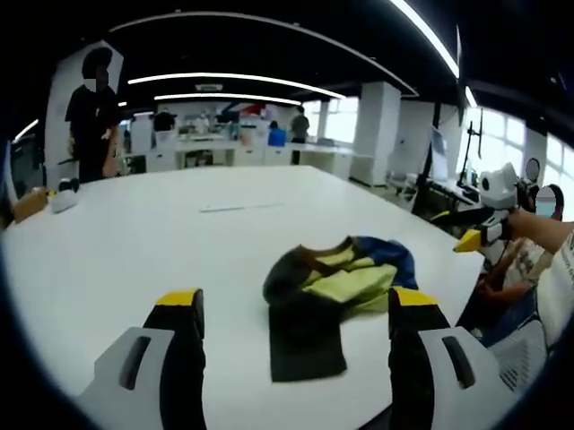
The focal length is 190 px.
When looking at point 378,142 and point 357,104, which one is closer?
point 378,142

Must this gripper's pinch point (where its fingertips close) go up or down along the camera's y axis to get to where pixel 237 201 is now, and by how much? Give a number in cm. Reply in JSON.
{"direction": "up", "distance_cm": 8.7}

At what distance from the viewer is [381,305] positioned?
252mm

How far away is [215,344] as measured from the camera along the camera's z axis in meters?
0.18

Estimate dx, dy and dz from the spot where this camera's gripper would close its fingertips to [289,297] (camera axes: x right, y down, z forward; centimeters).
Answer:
(-0.5, 6.0, 10.2)

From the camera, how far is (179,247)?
1.127 feet

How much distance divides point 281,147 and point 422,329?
265.1 cm

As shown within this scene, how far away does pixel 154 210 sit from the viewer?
48.2 centimetres

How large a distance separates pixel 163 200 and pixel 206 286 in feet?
1.50

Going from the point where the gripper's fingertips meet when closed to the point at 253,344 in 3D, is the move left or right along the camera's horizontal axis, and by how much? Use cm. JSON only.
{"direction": "left", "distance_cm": 4.9}

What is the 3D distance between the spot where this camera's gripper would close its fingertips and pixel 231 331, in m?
0.15

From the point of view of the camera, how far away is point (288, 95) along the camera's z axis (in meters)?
5.48

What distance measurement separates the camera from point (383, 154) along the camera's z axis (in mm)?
3781

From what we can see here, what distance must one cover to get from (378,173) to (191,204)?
405.2 cm

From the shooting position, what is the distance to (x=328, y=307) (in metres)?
0.22

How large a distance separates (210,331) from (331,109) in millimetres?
6092

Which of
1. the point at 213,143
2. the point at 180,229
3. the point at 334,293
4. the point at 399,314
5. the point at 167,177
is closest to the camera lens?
the point at 399,314

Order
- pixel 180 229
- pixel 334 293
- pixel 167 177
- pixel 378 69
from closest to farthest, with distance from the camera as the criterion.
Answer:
pixel 334 293
pixel 180 229
pixel 167 177
pixel 378 69

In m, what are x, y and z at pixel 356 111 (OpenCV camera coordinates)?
(1.650, -2.705, 4.415)

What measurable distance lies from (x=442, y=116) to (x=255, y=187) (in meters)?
4.57

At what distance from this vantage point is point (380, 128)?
3.53m

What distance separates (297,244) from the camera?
0.41 m

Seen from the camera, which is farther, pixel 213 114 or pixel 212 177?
pixel 213 114

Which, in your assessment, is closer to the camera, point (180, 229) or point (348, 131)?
point (180, 229)

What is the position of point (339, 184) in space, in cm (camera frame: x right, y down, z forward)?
(22.4, -13.7, 93.9)

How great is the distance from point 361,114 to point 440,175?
12.936 ft

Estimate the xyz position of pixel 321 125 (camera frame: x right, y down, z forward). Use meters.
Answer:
(0.829, -2.707, 5.504)
